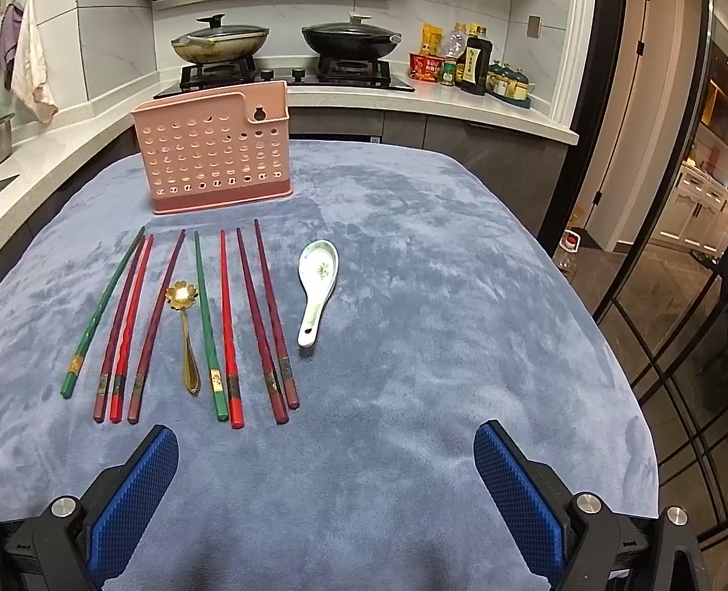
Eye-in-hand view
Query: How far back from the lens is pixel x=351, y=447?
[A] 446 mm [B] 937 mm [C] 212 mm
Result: C
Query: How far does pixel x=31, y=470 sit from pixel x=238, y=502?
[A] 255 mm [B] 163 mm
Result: B
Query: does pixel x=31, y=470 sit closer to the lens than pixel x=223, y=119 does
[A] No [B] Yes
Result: B
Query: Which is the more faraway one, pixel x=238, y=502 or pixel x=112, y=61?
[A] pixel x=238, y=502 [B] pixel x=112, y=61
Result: B
